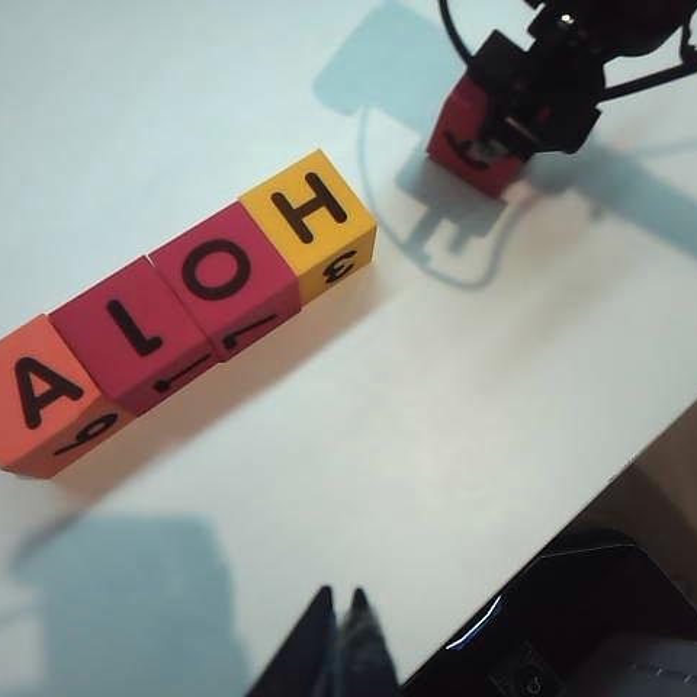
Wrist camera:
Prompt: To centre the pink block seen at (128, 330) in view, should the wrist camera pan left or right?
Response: Left.

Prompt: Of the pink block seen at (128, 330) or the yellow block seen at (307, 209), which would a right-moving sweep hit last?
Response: The yellow block.

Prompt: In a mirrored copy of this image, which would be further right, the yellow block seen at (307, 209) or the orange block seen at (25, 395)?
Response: The orange block.

